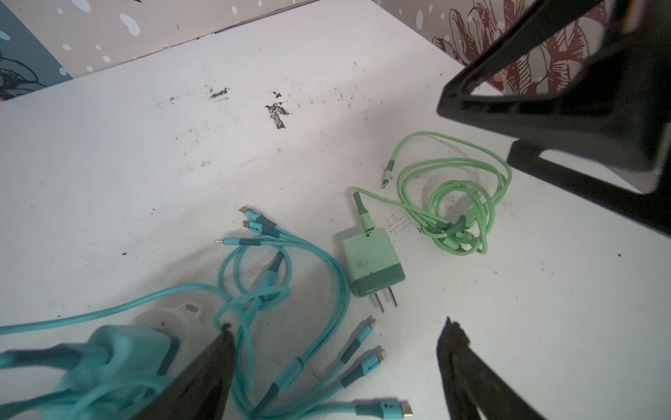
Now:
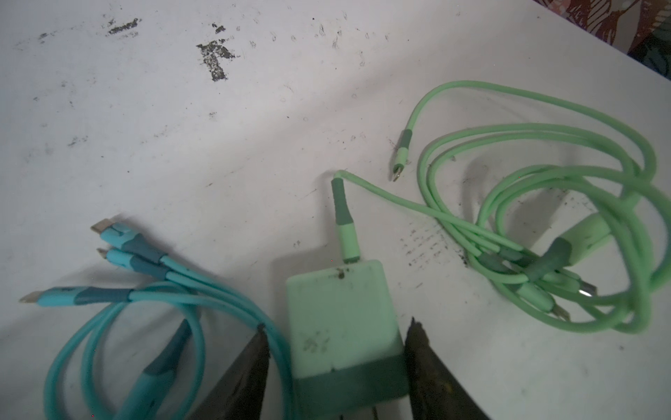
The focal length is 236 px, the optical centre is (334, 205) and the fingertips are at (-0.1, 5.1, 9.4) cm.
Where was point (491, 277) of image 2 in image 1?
[431, 236]
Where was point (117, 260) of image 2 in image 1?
[254, 226]
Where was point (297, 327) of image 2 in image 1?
[352, 258]
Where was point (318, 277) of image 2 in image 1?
[357, 237]
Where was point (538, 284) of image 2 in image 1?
[452, 238]
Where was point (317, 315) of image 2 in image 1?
[360, 253]
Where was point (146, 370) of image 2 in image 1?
[268, 269]
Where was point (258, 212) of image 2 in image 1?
[311, 204]
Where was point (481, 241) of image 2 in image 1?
[428, 219]
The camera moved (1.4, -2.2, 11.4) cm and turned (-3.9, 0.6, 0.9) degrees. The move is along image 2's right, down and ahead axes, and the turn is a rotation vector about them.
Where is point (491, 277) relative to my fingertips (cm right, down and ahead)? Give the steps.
Same point in image 1: (431, 236)
Lens distortion: small
Corrected for the turn = (431, 236) rotated by (3.9, -0.6, -0.9) degrees = (428, 218)
Parallax in x = 428 - 491 = -63 px
Pixels from centre = 428 - 334 = 94 px
Depth = (focal length × move right - pixels from centre × move ahead) / parallax = (236 × 1.4 - 94 × 11.4) / (-63) = (330.4 - 1071.6) / (-63) = -741.2 / (-63) = 11.8 cm
Right of the camera ≈ 7.9 cm
Down from the camera ≈ 3.4 cm
From the fingertips = (right, down, depth) - fingertips = (7.9, 3.4, 11.8) - (-0.1, 5.1, 9.4) = (8.0, -1.7, 2.4) cm
Between the fingers? no
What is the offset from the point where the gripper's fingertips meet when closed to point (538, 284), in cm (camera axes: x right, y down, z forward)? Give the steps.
Same point in image 1: (452, 238)
Lens distortion: small
Corrected for the turn = (452, 238) rotated by (3.9, -0.6, -0.9) degrees = (449, 220)
Parallax in x = 449 - 538 = -89 px
Pixels from centre = 449 - 334 = 115 px
Depth = (focal length × move right - pixels from centre × move ahead) / parallax = (236 × 1.4 - 115 × 11.4) / (-89) = (330.4 - 1311) / (-89) = -980.6 / (-89) = 11.0 cm
Right of the camera ≈ 9.5 cm
Down from the camera ≈ 3.5 cm
From the fingertips = (right, down, depth) - fingertips = (9.5, 3.5, 11.0) - (-0.1, 5.1, 9.4) = (9.6, -1.6, 1.6) cm
Between the fingers? no
